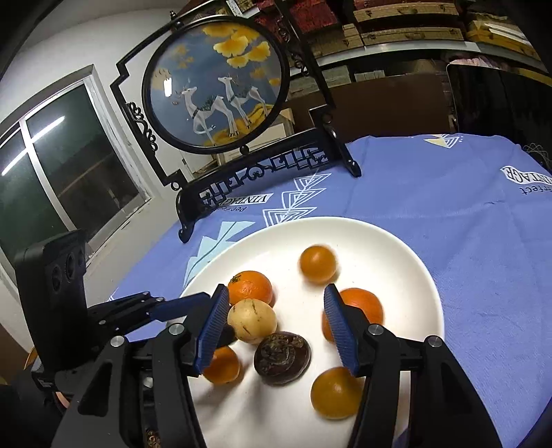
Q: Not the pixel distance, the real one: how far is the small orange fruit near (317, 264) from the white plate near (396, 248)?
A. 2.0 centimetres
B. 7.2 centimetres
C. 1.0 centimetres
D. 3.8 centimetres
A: B
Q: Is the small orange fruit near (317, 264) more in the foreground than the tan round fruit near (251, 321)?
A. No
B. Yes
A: A
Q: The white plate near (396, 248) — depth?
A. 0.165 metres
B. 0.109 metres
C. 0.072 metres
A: A
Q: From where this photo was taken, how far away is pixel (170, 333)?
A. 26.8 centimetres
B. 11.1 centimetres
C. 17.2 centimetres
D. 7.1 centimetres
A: D
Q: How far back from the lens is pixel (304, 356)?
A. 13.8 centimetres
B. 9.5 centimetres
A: A
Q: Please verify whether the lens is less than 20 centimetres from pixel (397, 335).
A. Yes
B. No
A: A
